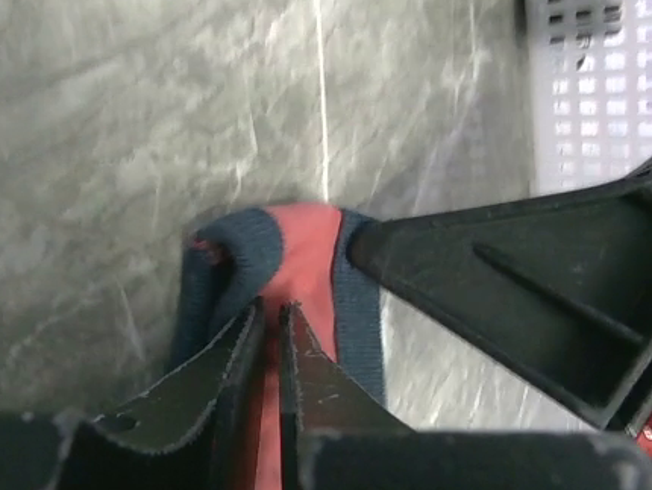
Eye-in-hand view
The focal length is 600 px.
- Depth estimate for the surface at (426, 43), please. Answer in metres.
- 0.228 m
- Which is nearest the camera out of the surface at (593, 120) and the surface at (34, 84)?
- the surface at (34, 84)
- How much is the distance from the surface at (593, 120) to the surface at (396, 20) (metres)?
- 0.136 m
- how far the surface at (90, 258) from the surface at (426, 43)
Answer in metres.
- 0.163 m
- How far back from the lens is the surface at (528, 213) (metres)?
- 0.165 m
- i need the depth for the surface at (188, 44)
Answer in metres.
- 0.133 m
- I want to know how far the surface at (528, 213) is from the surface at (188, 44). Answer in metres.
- 0.099 m
